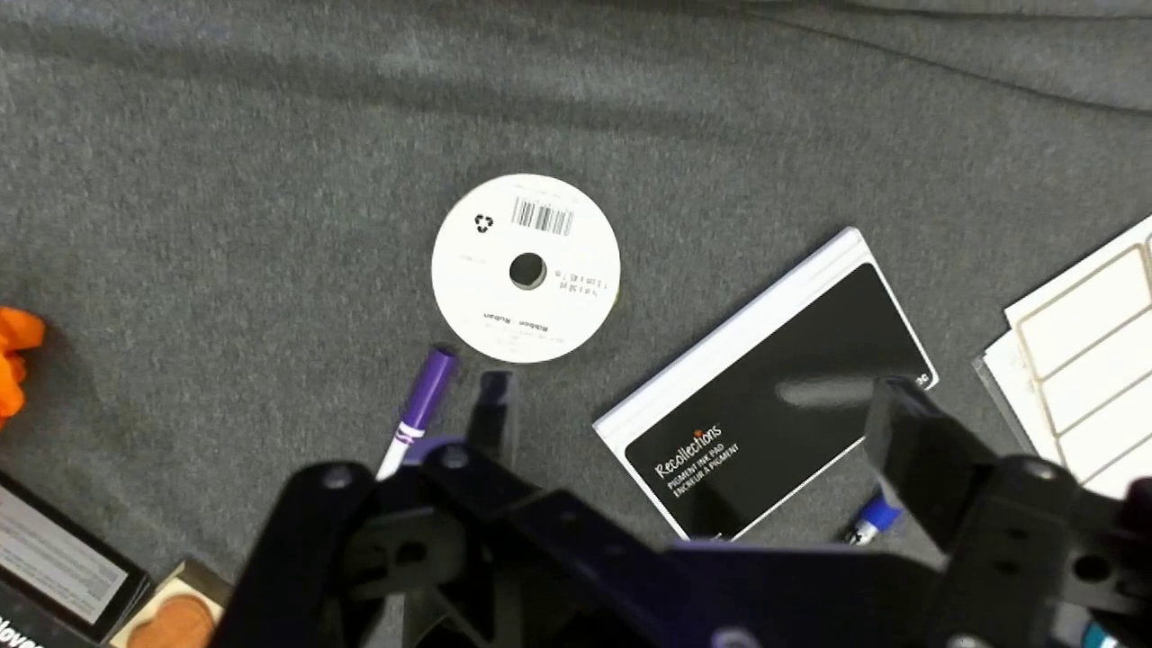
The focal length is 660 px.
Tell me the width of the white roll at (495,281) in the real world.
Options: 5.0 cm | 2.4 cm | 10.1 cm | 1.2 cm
10.1 cm
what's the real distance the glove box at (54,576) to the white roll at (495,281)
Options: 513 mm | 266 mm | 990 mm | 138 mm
266 mm
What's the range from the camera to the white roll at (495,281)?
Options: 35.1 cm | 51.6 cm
35.1 cm
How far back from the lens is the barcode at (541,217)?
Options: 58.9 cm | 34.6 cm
34.6 cm
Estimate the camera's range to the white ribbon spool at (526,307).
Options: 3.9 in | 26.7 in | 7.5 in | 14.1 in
14.1 in
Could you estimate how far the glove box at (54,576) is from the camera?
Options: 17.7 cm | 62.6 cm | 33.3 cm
33.3 cm
